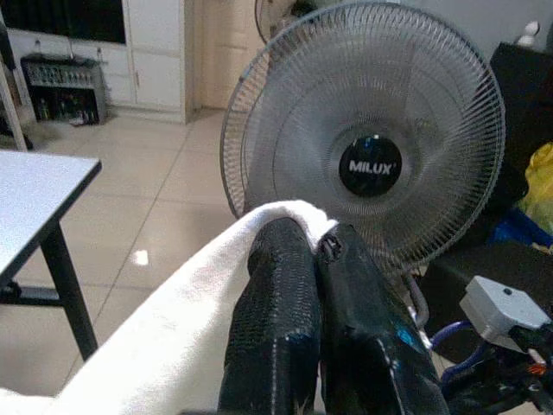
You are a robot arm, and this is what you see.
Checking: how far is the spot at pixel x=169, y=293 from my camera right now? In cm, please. The spot at pixel x=169, y=293 sits about 10.3cm away.
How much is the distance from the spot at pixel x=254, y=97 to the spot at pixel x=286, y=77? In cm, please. ~5.9cm
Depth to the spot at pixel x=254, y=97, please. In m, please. About 0.536m from the camera.
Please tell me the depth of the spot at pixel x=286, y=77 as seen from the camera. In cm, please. I'd estimate 51.0cm.
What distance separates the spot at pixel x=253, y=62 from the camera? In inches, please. 20.7in, roughly.
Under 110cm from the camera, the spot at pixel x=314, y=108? yes
